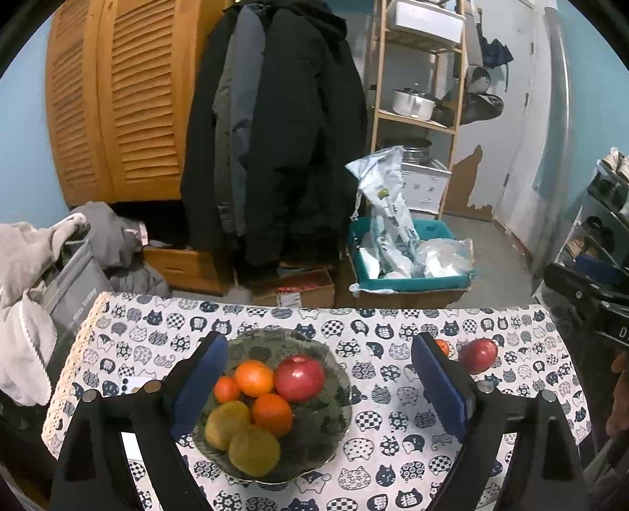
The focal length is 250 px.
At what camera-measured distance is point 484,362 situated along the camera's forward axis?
356 millimetres

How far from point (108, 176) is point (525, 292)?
207.4cm

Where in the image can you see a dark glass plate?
(336,431)

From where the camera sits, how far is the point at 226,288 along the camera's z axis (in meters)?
0.97

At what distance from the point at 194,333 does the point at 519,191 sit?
2.12 m

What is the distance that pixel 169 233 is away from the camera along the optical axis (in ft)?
2.99

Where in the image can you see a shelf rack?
(418,89)

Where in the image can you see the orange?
(442, 346)

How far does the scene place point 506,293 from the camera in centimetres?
107.8

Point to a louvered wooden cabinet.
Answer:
(113,89)

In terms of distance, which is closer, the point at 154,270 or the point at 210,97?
the point at 210,97

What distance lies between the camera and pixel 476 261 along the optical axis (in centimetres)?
129.1

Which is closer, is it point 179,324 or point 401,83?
point 179,324

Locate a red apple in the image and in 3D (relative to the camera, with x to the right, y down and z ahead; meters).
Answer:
(299, 377), at (-0.021, 0.165, 0.314)

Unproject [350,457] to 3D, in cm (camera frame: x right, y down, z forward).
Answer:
(4.8, 27.5, 26.1)

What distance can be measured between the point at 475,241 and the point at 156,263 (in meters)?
1.83

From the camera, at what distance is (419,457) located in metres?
0.27

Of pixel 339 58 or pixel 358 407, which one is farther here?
pixel 339 58

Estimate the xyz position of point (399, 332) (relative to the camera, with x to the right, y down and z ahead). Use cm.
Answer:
(16.3, 14.8, 45.0)

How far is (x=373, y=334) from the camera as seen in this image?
0.44 meters

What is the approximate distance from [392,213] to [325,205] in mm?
185

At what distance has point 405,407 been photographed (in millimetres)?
337
